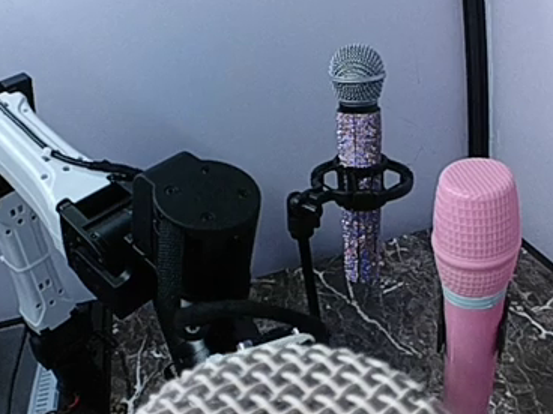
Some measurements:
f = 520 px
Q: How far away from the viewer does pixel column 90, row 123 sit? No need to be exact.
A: approx. 76cm
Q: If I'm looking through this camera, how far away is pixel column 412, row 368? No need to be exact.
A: approx. 64cm
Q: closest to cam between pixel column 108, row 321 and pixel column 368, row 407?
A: pixel column 368, row 407
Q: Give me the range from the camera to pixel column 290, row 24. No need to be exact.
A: approx. 77cm
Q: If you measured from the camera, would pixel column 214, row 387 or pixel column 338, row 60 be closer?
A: pixel column 214, row 387
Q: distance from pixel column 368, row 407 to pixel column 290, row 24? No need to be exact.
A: approx. 76cm
